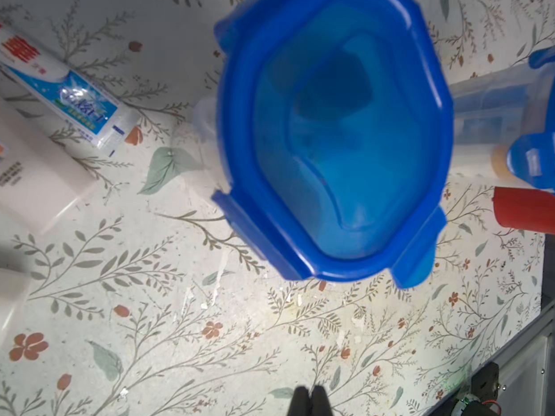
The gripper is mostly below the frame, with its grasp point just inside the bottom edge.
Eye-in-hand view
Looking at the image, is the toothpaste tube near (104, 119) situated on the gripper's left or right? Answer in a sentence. To reach the toothpaste tube near (104, 119), the hand has to go left.
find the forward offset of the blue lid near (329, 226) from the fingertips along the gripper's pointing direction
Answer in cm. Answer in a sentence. The gripper's remaining advance to be level with the blue lid near (329, 226) is 2.0cm.
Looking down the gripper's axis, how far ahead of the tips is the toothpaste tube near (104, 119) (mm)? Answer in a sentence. Counting only the direction the gripper points, the toothpaste tube near (104, 119) is ahead of the jaw tips by 114mm.
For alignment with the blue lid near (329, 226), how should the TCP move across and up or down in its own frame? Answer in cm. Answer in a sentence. Aligning the claw with the blue lid near (329, 226) in the gripper's own frame takes 0.7cm right and 4.8cm up.
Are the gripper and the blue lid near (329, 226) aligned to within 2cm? no
